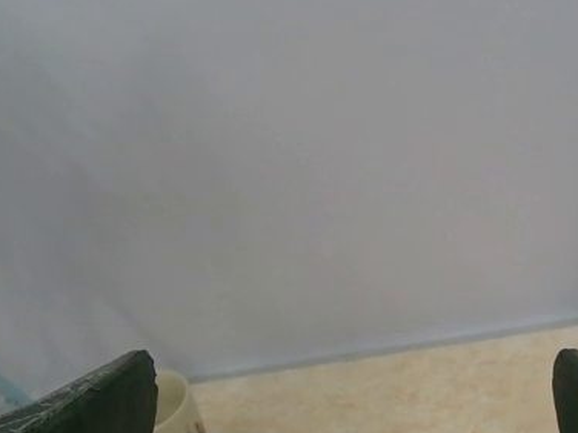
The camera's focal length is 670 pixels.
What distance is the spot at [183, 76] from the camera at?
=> ~72.8 centimetres
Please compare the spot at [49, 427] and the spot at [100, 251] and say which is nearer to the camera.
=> the spot at [49, 427]
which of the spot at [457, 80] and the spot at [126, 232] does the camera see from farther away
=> the spot at [126, 232]
